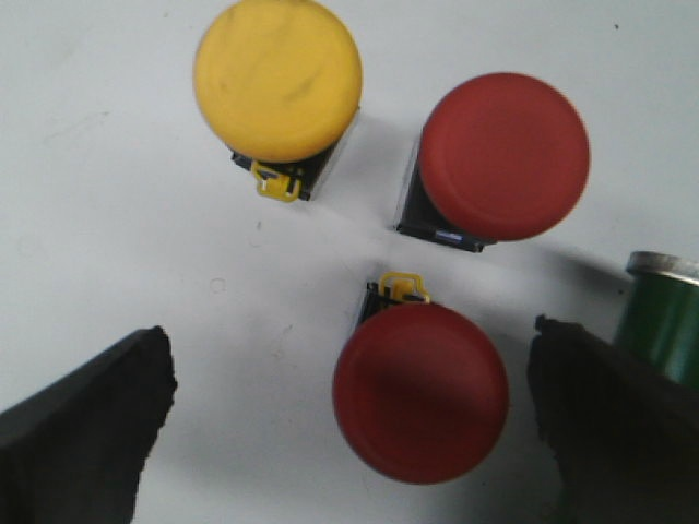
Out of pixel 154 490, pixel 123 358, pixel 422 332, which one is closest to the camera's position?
pixel 123 358

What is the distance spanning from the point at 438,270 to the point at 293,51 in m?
0.102

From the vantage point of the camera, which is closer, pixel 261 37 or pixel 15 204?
pixel 261 37

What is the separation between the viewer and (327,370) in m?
0.192

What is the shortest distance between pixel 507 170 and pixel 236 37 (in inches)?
2.64

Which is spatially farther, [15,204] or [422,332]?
[15,204]

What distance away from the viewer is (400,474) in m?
0.117

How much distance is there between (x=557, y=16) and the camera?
0.658 feet

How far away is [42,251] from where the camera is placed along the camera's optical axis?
0.191 metres

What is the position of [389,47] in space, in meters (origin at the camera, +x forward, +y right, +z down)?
(0.198, 0.014, -0.071)

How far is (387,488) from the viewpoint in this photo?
0.191m

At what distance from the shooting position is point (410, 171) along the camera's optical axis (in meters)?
0.179

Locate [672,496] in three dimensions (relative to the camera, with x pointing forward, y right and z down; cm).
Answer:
(7.1, 4.2, 3.4)

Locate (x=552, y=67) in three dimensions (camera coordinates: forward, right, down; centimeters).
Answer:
(19.9, 7.4, -6.4)

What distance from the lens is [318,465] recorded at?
0.625 feet

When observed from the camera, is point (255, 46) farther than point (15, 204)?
No

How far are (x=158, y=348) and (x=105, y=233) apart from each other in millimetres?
101

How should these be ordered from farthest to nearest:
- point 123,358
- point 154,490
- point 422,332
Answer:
point 154,490
point 422,332
point 123,358

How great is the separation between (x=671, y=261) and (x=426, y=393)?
0.067 m

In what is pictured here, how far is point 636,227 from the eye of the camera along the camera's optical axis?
0.197m

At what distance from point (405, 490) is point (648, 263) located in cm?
11.4

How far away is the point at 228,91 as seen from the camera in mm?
120

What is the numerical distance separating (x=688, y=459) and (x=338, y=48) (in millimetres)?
99
